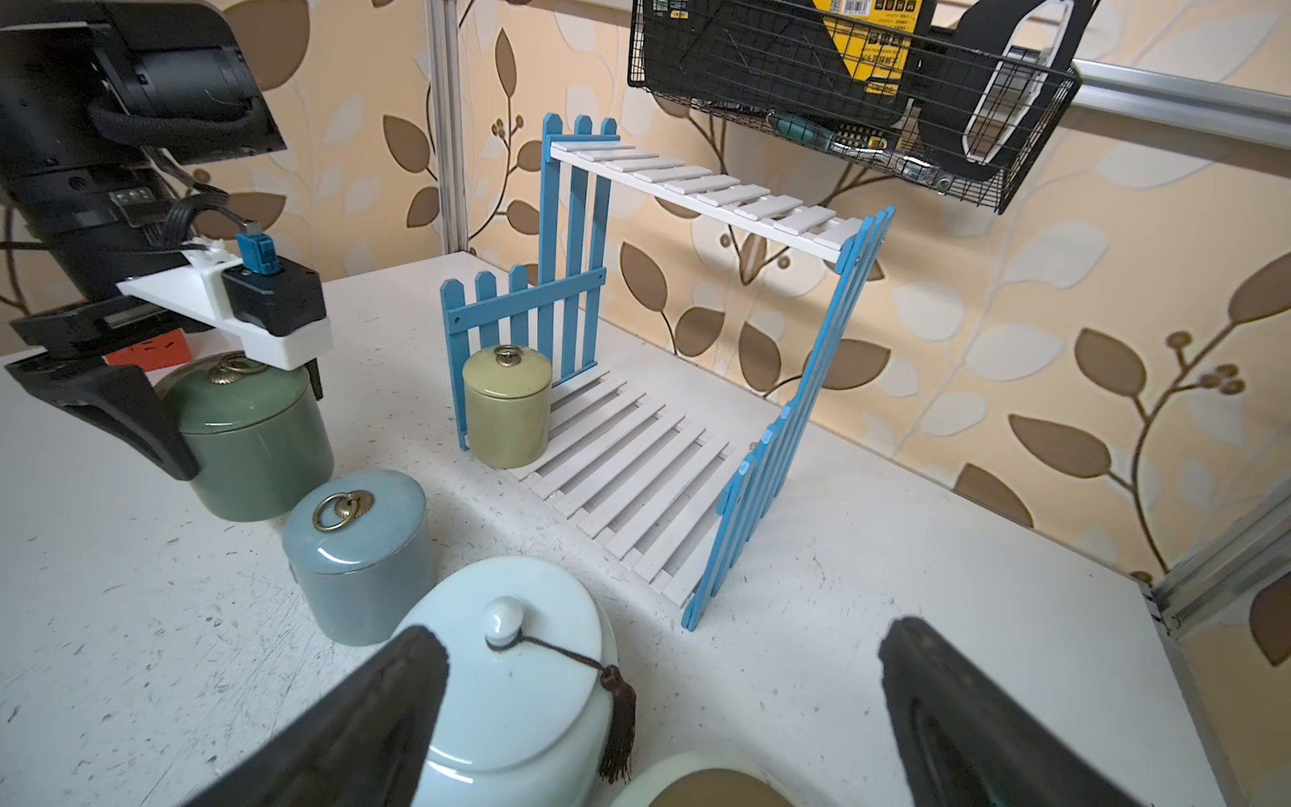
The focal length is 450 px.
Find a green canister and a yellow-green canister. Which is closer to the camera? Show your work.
Green canister: pixel (244, 407), depth ≈ 27.9 cm
Yellow-green canister: pixel (508, 371), depth ≈ 40.9 cm
Depths: 27.9 < 40.9
Closer: green canister
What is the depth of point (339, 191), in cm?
73.1
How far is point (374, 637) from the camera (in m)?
0.320
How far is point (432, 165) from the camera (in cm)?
84.0
